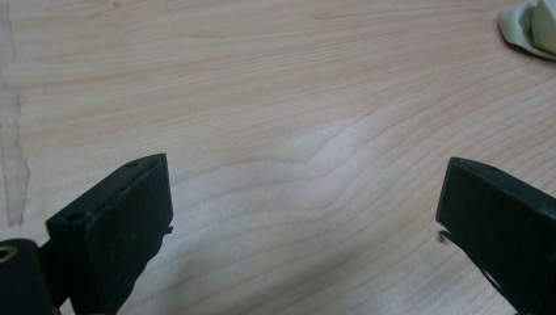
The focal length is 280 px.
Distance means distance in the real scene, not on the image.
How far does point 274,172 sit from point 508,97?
0.176 metres

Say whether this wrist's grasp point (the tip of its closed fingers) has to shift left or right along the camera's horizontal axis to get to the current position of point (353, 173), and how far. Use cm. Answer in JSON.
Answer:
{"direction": "right", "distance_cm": 2.7}

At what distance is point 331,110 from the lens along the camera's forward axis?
163 mm

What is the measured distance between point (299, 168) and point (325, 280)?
5.1cm

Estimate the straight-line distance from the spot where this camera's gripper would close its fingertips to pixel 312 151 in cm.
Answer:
3.5

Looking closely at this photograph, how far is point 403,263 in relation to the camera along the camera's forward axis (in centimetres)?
12.0

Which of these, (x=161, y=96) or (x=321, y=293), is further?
(x=161, y=96)

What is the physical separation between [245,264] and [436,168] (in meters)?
0.110

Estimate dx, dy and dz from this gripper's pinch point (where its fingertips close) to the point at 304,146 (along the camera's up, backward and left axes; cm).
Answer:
(1.2, -3.4, -0.4)

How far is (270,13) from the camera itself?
20.9cm

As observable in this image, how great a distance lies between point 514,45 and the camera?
23.1cm

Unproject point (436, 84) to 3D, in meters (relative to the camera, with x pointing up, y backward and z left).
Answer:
(0.049, -0.189, -0.107)

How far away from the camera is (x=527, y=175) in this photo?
0.156 meters

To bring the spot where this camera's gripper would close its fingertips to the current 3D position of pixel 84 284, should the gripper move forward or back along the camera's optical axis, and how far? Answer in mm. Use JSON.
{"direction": "back", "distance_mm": 54}

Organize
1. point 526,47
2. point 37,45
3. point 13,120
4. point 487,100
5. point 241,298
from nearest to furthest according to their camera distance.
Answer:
point 241,298
point 13,120
point 37,45
point 487,100
point 526,47

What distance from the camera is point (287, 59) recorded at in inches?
7.19

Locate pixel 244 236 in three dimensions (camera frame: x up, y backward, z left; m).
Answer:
(-0.033, -0.117, 0.013)

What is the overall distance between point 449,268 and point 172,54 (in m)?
0.182

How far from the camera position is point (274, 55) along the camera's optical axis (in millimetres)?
183

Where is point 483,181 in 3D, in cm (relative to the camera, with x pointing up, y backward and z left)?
(-0.7, -7.4, -5.4)

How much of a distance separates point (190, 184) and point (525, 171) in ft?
0.591

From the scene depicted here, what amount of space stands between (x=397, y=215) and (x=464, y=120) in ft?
0.292

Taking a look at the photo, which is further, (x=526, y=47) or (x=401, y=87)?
(x=526, y=47)

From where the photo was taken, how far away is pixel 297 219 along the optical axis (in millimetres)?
124

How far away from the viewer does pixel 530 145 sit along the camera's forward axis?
0.170m

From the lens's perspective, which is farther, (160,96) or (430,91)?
(430,91)

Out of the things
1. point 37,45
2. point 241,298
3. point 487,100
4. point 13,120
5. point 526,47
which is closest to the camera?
point 241,298
